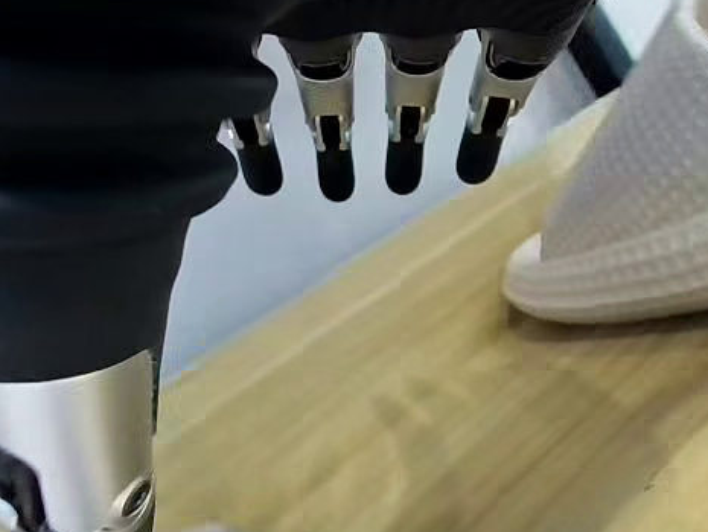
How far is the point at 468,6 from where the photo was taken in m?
0.081

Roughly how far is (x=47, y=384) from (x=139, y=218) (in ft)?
0.082

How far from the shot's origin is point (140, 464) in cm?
7.8

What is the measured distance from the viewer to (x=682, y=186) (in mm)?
150

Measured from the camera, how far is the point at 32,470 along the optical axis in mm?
65

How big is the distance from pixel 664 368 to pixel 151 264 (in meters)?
0.146

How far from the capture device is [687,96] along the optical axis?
0.488 feet

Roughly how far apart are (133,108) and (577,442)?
0.136 metres

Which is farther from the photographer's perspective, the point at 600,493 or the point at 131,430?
the point at 600,493

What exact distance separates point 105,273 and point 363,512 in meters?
0.122

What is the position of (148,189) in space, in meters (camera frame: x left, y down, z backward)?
(0.024, -0.009, -0.057)

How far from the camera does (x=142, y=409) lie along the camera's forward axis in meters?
0.075

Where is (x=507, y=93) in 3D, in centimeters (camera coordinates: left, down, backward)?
(-4.2, -4.7, -13.0)

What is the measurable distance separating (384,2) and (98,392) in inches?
2.86

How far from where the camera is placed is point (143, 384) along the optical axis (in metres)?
0.075

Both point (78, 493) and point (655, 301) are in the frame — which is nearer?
point (78, 493)

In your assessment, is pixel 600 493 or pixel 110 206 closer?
pixel 110 206

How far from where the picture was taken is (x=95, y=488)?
70 millimetres

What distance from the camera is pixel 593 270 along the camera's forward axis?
0.174m

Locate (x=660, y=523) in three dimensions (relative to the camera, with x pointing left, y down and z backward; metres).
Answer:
(-0.069, 0.058, -0.105)

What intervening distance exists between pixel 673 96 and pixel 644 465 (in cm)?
11.5
